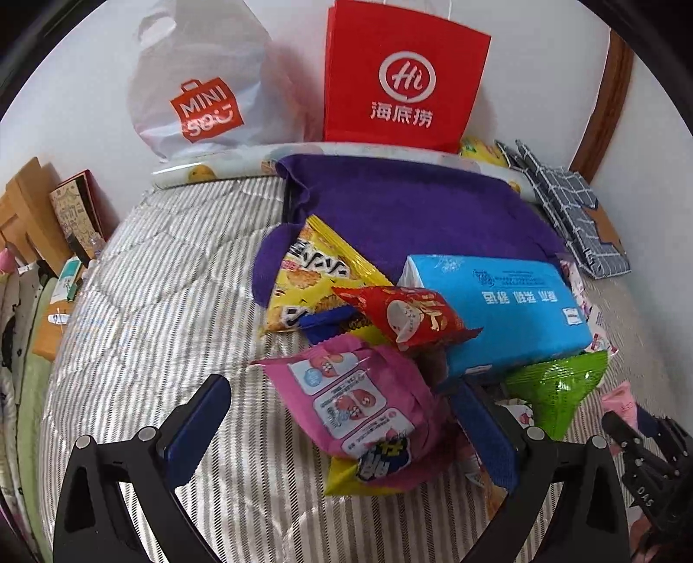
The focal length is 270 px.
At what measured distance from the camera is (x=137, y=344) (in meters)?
0.17

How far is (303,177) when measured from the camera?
0.29m

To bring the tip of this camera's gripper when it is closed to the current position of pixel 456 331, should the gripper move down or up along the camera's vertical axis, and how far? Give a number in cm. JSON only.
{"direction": "up", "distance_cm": 2.1}

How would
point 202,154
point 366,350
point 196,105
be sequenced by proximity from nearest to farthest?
point 366,350 → point 196,105 → point 202,154

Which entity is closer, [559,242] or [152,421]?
[152,421]

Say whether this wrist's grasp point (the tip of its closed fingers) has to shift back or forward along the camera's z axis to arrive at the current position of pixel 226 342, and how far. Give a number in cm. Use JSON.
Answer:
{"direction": "forward", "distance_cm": 5.2}

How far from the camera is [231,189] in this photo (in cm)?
31.2

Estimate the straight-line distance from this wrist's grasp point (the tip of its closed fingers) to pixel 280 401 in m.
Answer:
0.06

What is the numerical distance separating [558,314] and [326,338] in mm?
168

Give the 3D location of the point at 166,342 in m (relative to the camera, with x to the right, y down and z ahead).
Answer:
(-0.138, 0.032, 0.176)

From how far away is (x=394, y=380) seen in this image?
11.1cm

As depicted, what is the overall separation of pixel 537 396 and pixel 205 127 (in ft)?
1.48

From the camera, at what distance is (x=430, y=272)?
0.16m

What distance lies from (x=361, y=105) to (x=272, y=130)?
0.13 m

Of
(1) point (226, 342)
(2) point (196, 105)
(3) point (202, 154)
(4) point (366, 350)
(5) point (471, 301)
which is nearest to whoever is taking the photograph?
(4) point (366, 350)

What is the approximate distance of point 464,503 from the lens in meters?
0.12

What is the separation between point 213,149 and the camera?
300mm

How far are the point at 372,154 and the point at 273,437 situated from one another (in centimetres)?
34.0

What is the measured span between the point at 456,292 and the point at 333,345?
0.08 meters

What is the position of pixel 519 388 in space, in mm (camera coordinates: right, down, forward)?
(110, 54, 133)

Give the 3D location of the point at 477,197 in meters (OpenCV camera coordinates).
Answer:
(0.199, -0.153, 0.336)

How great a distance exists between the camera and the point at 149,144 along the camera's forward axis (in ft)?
0.90

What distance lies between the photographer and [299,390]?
104 mm

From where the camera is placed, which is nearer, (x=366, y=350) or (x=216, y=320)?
(x=366, y=350)

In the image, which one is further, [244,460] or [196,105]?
[196,105]

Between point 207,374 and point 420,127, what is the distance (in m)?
0.42

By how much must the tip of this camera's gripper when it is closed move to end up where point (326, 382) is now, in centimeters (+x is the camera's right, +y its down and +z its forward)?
(-0.6, -0.1, -2.3)
